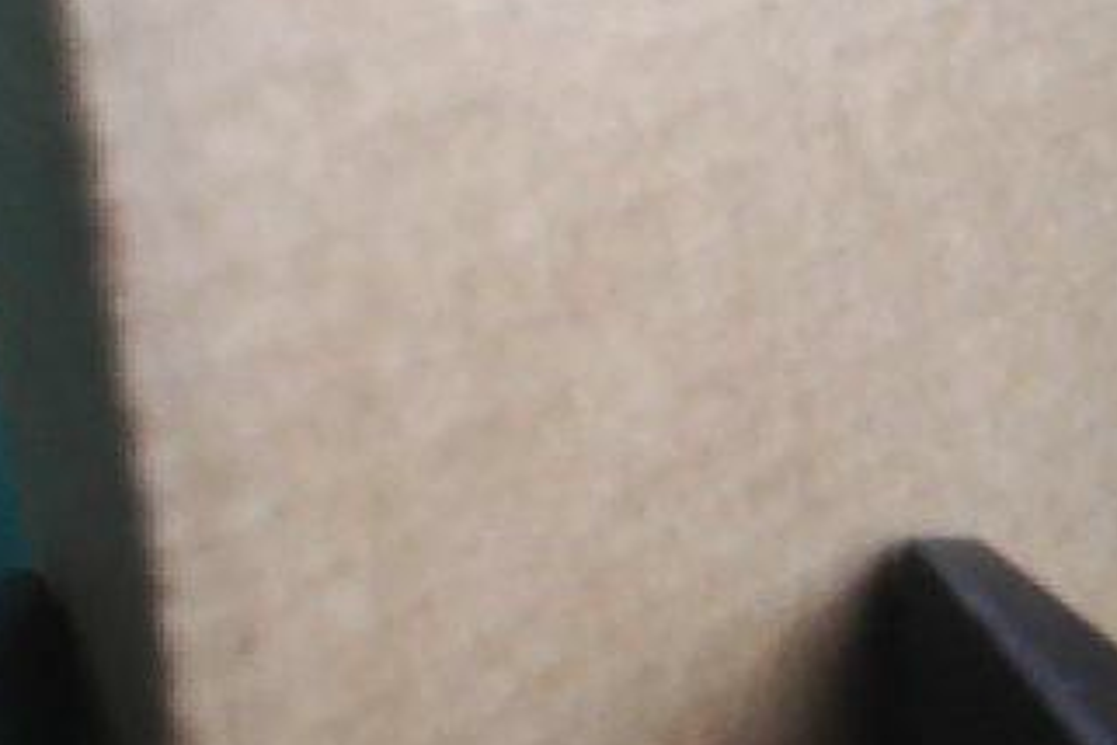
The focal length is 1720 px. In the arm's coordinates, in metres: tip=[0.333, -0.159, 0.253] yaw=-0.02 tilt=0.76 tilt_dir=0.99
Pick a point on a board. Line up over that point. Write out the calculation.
Board: pixel (582, 179)
Where the gripper would land: (486, 683)
Gap right in the image ~ -0.010 m, after correcting for the viewing angle (in raw pixels, the point is right of the landing spot)
Gap up in the image ~ 0.027 m
Image right, in the arm's axes = (cos(yaw), sin(yaw)) = (cos(-0.02), sin(-0.02)) = (1.000, -0.020)
Image up, in the arm's axes = (-sin(yaw), cos(yaw)) = (0.020, 1.000)
Move = gap right * image right + gap up * image up = -0.010 * (1.000, -0.020) + 0.027 * (0.020, 1.000) = (-0.009, 0.027) m
Goal = tip + move = (0.333, -0.159) + (-0.009, 0.027) = (0.324, -0.132) m
Length of the move = sqrt((-0.009)**2 + 0.027**2) = 0.028 m
Lined up before the move (within 0.02 m)? 0.028 >= 0.02, so no
